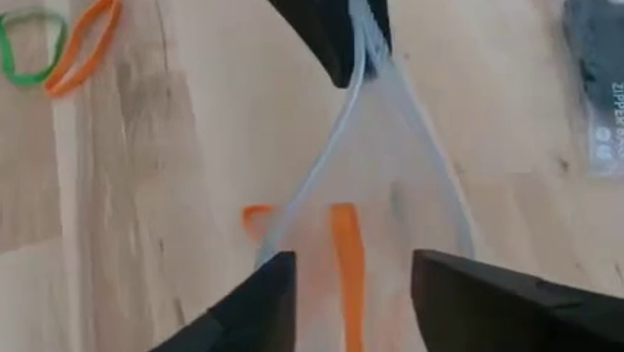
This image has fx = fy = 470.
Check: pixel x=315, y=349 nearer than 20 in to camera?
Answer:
Yes.
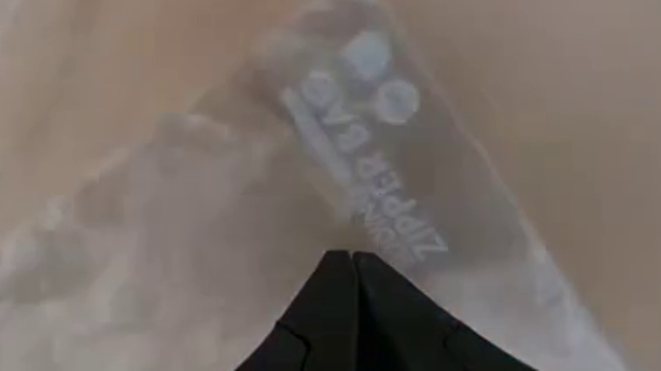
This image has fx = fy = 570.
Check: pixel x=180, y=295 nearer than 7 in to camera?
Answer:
Yes.
